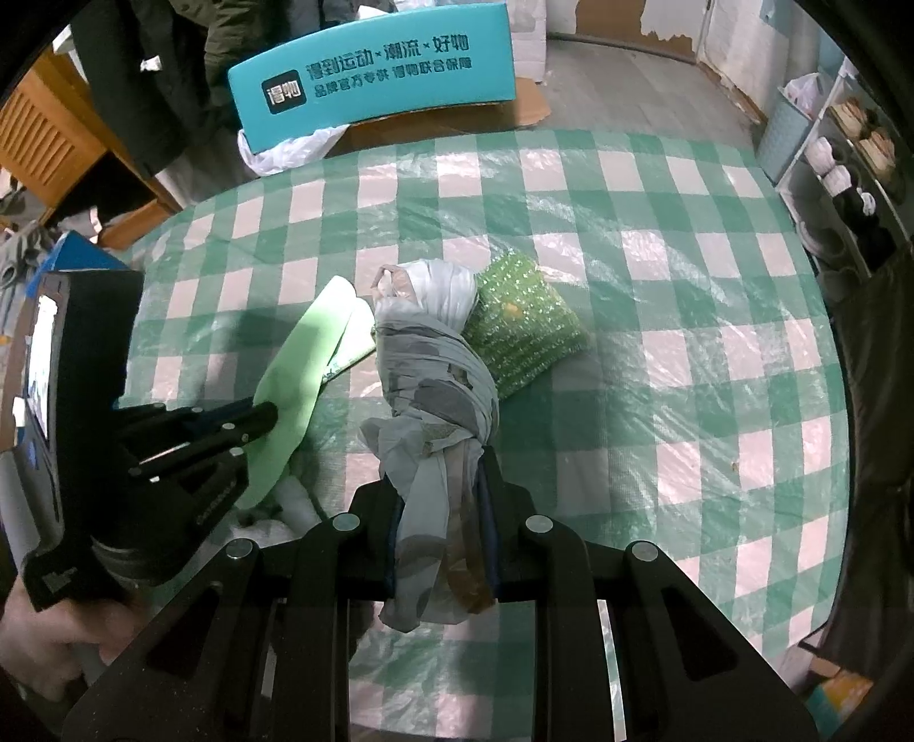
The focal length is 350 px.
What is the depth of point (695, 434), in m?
0.16
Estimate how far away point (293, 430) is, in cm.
20.2
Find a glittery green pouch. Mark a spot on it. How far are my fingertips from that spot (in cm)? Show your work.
Where the fingertips would meet: at (445, 466), depth ~ 12.9 cm
Glittery green pouch: at (521, 328), depth ~ 19.3 cm
Ahead = object depth - fingertip depth = 19.3 - 12.9 = 6.4 cm
Right of the fingertips ~ 4.3 cm
Down from the fingertips ~ -5.9 cm
Total distance = sqrt(ahead**2 + right**2 + down**2) = sqrt(6.4**2 + 4.3**2 + (-5.9)**2) = 9.7 cm
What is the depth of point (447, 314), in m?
0.14
